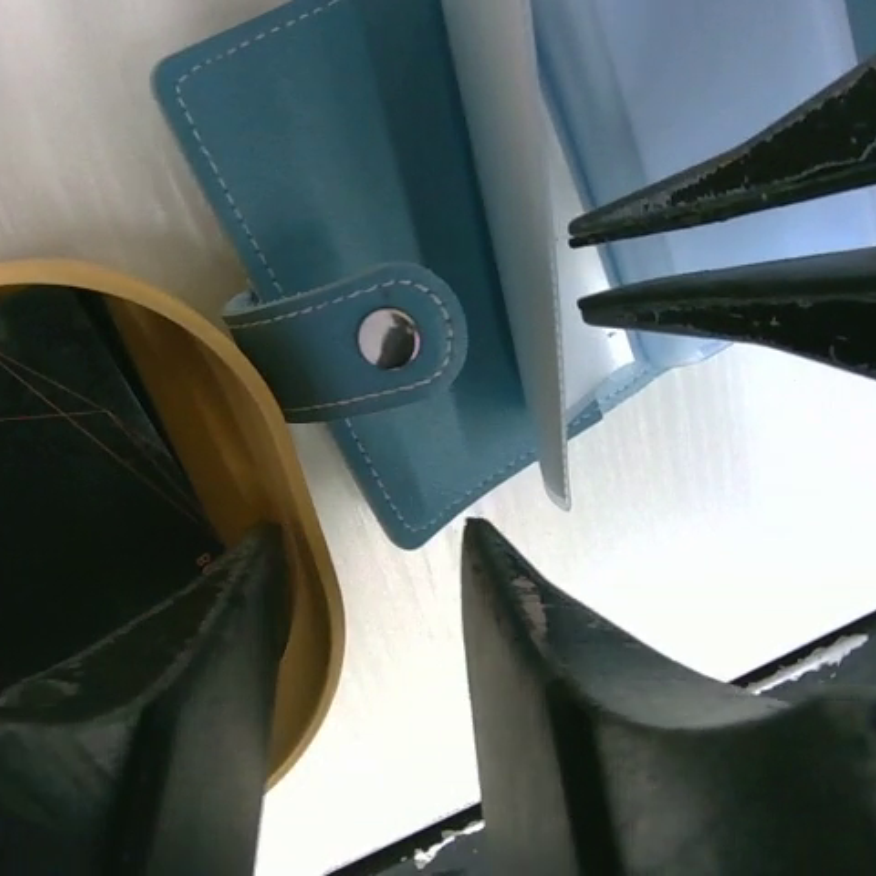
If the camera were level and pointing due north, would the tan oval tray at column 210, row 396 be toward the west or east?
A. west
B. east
A

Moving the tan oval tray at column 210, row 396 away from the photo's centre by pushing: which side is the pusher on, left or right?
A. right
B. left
A

